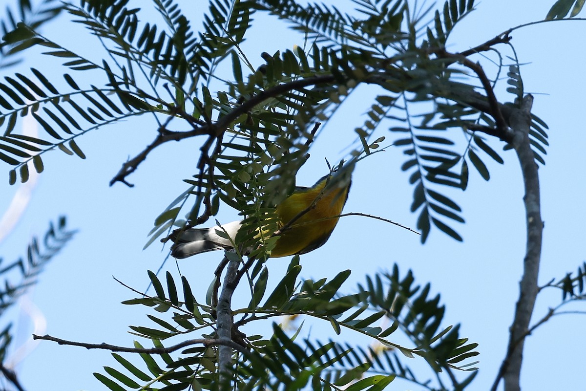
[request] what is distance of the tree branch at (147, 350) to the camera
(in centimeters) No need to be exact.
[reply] approximately 43 centimeters
